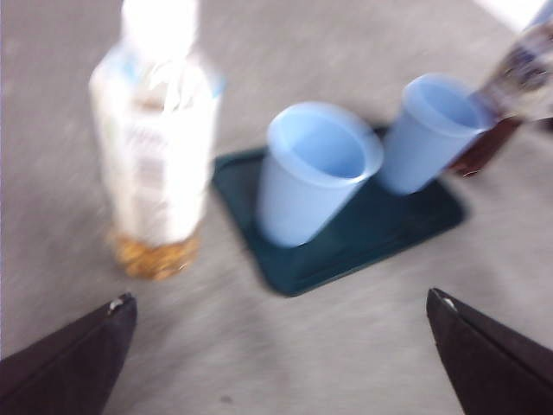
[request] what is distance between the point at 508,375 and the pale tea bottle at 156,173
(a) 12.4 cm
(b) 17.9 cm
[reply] b
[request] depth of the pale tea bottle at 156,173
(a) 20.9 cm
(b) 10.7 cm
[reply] a
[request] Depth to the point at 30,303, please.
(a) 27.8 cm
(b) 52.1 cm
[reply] a
